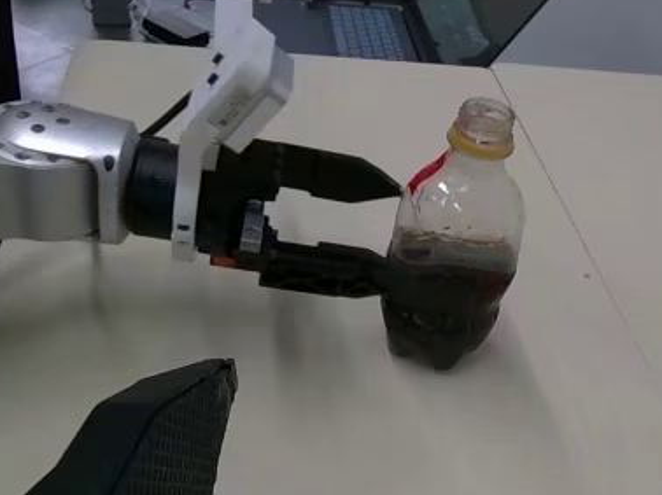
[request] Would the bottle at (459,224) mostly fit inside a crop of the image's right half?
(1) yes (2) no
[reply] 1
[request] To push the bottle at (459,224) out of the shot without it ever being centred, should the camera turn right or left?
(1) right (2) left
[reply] 2
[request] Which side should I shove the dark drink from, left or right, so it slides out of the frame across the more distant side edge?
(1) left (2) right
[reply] 2
